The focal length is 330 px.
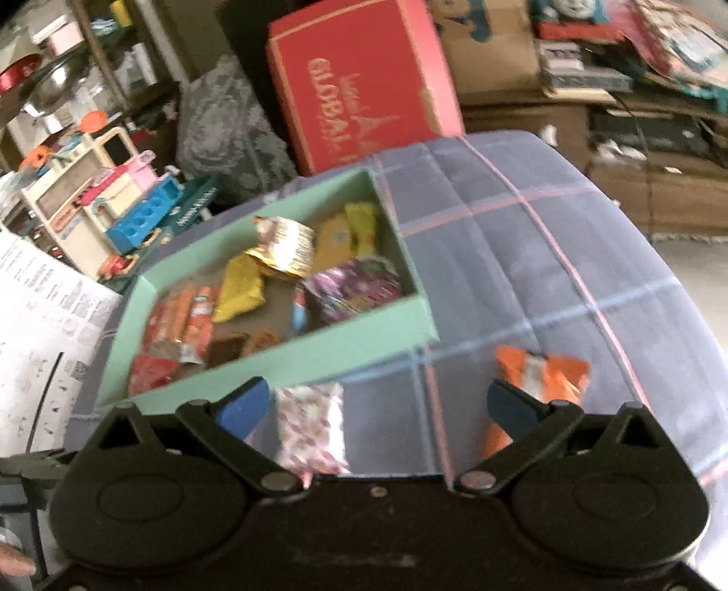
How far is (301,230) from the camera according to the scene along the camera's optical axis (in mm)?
370

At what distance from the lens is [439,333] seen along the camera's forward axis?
0.28 meters

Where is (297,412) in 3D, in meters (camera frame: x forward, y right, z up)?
(0.260, -0.065, -0.093)

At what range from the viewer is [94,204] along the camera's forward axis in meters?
0.70

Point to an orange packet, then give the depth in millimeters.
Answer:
(537, 377), 204 millimeters

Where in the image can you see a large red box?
(359, 91)

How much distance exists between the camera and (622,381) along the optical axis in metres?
0.20

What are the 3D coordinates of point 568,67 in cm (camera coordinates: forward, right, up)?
(50.7, 40.7, 49.5)

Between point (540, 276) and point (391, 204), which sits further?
point (391, 204)

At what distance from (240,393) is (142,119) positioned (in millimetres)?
1552

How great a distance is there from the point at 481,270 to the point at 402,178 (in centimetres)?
22.6

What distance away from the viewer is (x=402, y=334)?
263 millimetres

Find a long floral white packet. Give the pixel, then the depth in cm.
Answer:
(309, 428), 24.6 cm

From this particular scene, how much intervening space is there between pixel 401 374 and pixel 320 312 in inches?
3.42

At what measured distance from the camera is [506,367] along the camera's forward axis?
221 millimetres

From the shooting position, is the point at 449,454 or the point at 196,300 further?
the point at 196,300

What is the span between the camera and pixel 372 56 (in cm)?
51.9

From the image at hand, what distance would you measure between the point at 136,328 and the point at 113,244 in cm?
60.6

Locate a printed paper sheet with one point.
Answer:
(41,328)

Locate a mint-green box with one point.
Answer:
[318, 358]

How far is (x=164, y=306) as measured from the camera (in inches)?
16.45

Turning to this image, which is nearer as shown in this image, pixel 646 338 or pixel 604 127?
pixel 646 338
